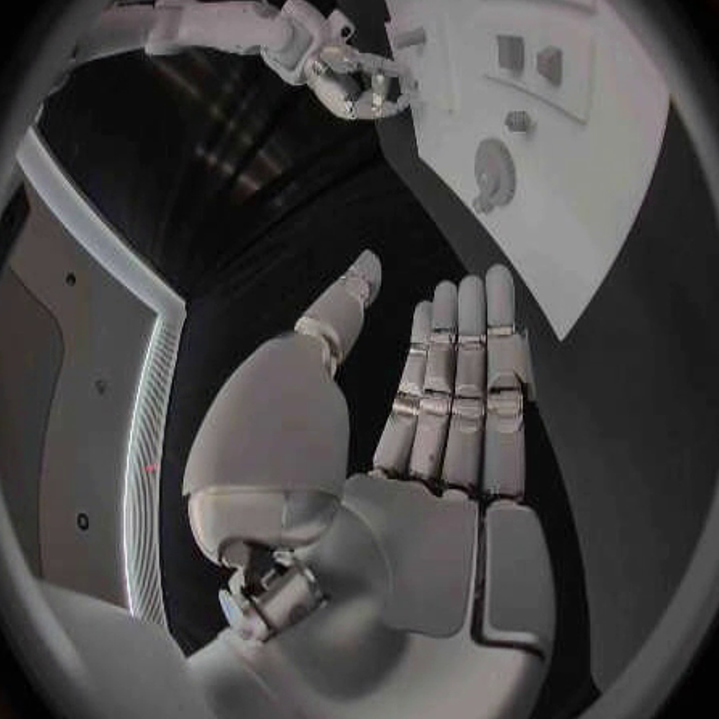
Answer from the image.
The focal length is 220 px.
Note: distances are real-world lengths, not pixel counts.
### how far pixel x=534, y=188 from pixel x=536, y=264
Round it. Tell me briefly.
Roughly 3 inches in a straight line.

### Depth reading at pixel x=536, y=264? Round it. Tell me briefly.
Maybe 7 inches.

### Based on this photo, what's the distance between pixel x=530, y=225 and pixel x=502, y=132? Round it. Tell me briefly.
I'd say 3 inches.

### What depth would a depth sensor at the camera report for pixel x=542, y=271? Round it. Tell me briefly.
About 7 inches from the camera.

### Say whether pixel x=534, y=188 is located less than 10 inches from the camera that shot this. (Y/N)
Y

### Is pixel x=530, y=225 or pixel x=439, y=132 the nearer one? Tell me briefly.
Looks like pixel x=530, y=225.

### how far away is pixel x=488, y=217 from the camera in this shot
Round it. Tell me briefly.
Approximately 10 inches.

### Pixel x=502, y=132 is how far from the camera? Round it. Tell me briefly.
That's 6 inches.

